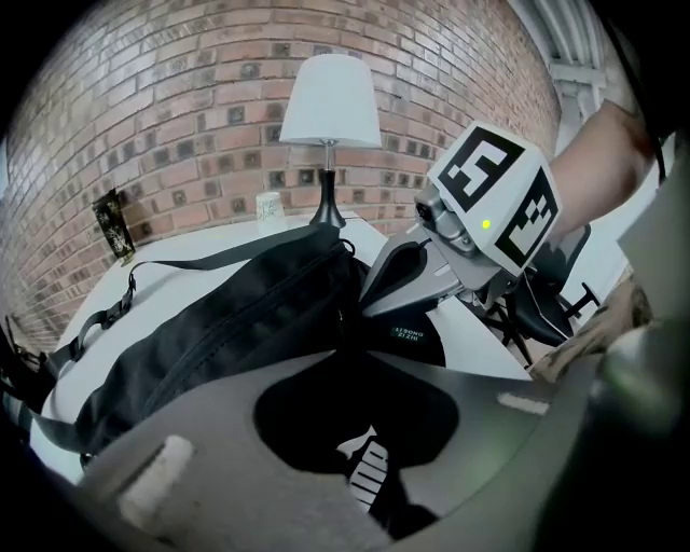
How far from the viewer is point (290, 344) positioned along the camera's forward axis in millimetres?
107

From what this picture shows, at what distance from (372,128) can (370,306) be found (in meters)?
0.324

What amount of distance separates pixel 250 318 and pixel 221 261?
0.729 feet

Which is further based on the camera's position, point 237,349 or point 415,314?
point 415,314

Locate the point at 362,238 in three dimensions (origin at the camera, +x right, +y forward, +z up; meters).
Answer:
(0.035, 0.364, 0.079)

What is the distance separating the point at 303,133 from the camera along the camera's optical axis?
220 millimetres

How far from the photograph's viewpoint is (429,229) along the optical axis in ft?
0.447

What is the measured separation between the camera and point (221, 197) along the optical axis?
0.355 m

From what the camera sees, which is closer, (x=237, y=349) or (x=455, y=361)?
(x=237, y=349)

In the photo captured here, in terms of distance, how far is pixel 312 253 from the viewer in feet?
0.536

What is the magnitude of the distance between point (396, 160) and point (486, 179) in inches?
20.49

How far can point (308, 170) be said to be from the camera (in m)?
0.407

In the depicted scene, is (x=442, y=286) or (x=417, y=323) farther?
(x=417, y=323)

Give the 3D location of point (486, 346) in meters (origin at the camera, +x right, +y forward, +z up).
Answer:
(0.177, 0.159, -0.094)

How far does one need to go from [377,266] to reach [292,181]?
39.1cm

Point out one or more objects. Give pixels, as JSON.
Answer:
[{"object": "white printed logo", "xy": [367, 463]}]

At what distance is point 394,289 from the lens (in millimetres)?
146

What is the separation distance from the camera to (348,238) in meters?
0.358
